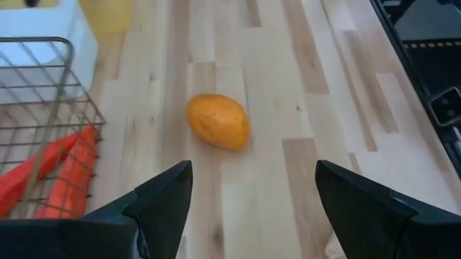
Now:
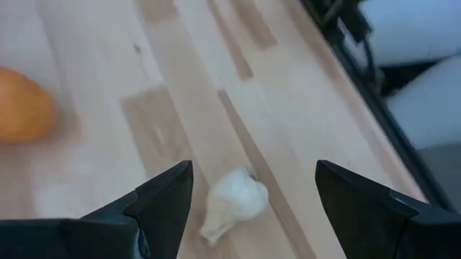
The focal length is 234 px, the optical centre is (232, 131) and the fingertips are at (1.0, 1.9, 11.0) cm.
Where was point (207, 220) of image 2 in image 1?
[329, 241]
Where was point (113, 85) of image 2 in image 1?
[279, 128]
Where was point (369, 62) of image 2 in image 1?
out of view
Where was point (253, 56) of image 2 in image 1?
[379, 136]
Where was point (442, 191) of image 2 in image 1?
out of view
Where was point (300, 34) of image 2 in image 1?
[418, 128]
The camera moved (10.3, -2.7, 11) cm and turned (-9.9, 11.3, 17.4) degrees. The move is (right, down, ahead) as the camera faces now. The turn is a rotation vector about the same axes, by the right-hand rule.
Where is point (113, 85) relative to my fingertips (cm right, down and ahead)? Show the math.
In image 1: (279, 128)
Lens distortion: small
With the camera's turn undone = (279, 128) rotated by (9.9, -11.3, -17.4) degrees = (224, 81)
Shift in x = 224 - 113 = 111 px
Pixels from centre = 224 - 232 = -8 px
Depth = (focal length · move right - pixels from centre · move ahead) / shift = (234 · 10.3 - (-8) · 11) / 111 = (2410.2 - (-88)) / 111 = 2498.2 / 111 = 22.5 cm
Right of the camera ≈ -11.6 cm
Down from the camera ≈ -4.5 cm
From the fingertips = (right, down, depth) - fingertips = (-11.6, -4.5, 22.5) - (1.0, 1.9, 11.0) = (-12.6, -6.4, 11.5) cm
Between the fingers? no
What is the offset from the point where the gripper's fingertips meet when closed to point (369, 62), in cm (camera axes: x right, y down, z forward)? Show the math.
In image 1: out of view, so can't triangulate
Estimated depth ≈ 24.4 cm
Right of the camera ≈ 14.4 cm
Down from the camera ≈ -7.3 cm
From the fingertips = (right, down, depth) - fingertips = (14.4, -7.3, 24.4) - (1.0, 1.9, 11.0) = (13.4, -9.2, 13.4) cm
Between the fingers? no
